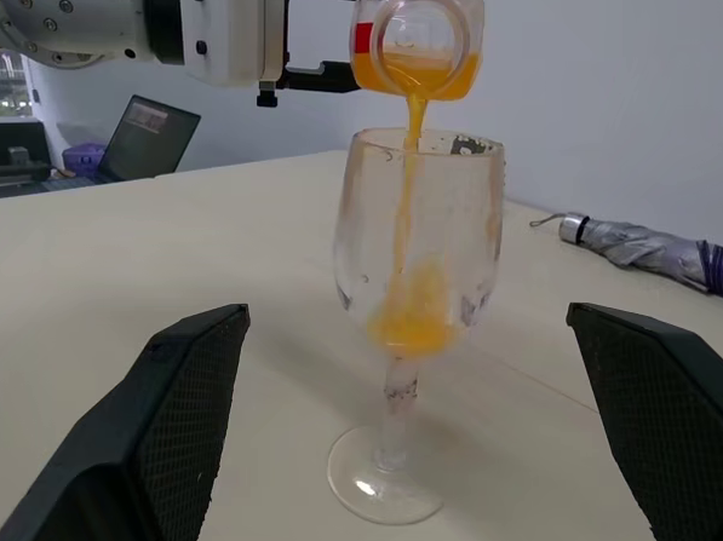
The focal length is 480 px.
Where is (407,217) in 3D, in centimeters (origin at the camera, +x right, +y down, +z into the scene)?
(1.8, -2.1, 18.6)

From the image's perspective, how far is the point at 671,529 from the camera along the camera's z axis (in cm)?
6.9

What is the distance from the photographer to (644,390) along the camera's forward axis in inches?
3.02

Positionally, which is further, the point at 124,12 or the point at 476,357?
the point at 476,357

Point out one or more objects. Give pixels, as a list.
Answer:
- orange drink [413,118]

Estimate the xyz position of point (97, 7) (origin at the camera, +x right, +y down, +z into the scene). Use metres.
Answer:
(-0.136, -0.135, 0.243)

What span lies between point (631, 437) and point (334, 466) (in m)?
0.206

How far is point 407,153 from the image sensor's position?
17.6 cm

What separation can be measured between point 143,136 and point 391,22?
41.21 inches

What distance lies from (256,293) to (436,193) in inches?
10.80

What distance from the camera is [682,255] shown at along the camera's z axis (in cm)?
50.2

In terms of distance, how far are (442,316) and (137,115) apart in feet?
3.745

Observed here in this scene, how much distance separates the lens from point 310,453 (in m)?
0.268

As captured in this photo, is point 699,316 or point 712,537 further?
point 699,316

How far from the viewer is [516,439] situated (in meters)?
0.289

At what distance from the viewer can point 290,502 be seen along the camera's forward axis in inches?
9.39

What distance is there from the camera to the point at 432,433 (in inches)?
11.34

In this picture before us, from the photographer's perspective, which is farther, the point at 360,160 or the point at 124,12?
the point at 124,12
